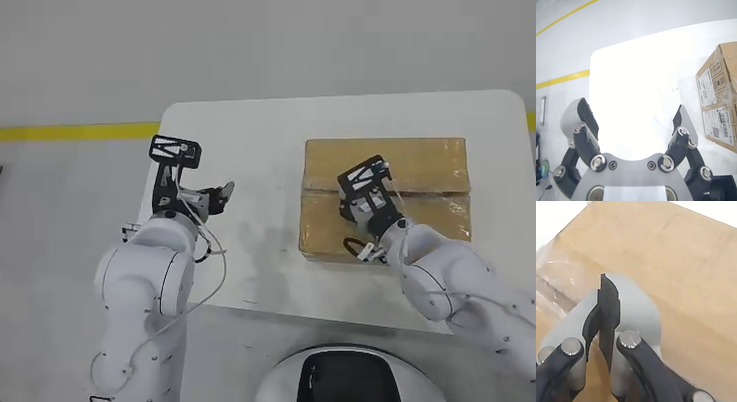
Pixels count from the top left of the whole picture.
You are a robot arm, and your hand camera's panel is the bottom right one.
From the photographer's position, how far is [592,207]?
0.180m

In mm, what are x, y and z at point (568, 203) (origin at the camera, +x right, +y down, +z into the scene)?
(-137, -196, 399)

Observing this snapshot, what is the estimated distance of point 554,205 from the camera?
1.308 ft

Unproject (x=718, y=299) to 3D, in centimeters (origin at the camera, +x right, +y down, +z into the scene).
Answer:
(5.2, -0.1, 14.6)

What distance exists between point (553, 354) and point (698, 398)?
5.4 centimetres

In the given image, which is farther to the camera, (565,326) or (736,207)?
(736,207)

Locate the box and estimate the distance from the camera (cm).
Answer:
[725,277], 15.2 cm

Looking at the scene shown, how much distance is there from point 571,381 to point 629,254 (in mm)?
105

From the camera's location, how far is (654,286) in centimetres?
15.1

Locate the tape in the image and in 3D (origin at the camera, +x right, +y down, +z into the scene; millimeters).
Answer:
[548, 282], at (-66, -14, 152)

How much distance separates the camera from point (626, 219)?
0.571 feet

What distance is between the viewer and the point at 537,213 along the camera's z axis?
1.287 ft

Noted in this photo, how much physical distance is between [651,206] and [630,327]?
0.124m

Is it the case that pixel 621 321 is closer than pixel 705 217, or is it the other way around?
pixel 621 321

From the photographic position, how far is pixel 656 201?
179 millimetres

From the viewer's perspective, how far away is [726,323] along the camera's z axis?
140mm

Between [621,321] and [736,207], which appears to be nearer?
[621,321]

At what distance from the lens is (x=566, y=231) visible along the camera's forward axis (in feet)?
0.559

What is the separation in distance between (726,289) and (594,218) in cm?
11.7
